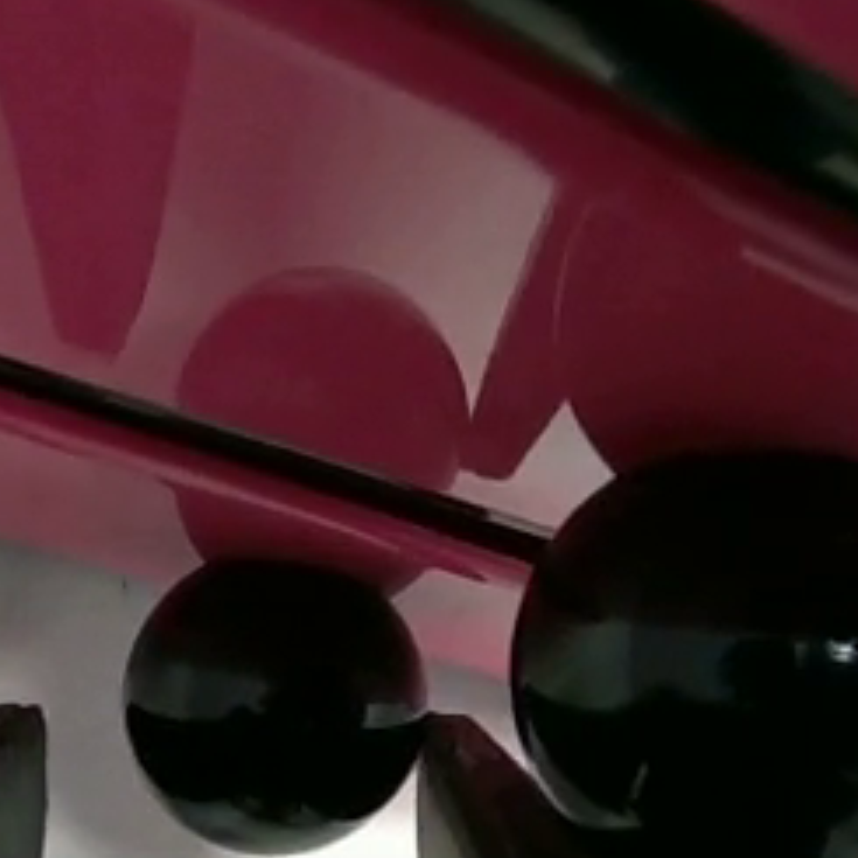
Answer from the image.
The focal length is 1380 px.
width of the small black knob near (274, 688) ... 0.029 m.
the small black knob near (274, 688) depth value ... 0.128 m.
